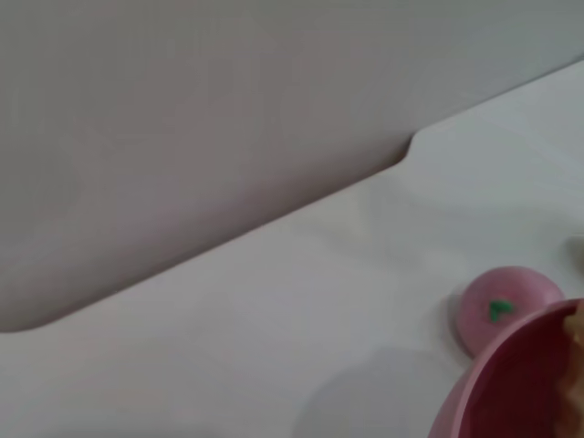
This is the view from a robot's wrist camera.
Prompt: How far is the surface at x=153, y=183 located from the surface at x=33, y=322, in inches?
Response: 4.5

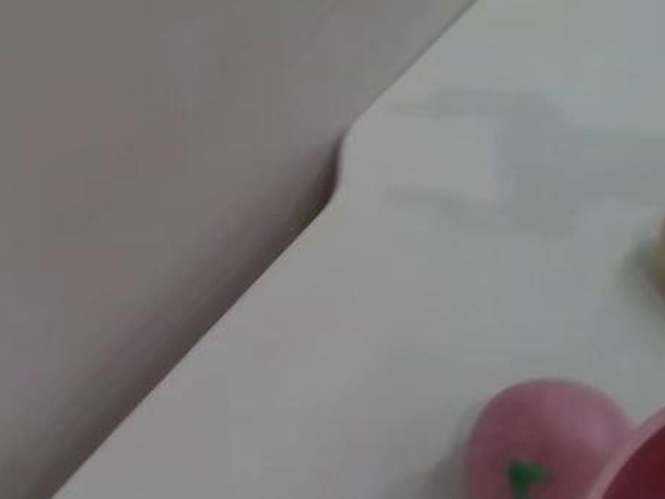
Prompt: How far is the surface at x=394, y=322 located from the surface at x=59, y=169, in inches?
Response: 6.6

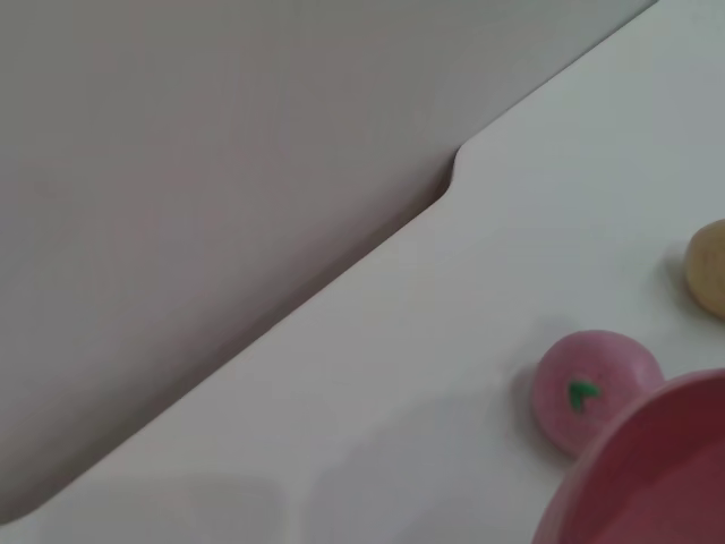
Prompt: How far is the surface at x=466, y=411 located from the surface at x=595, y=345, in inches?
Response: 2.9

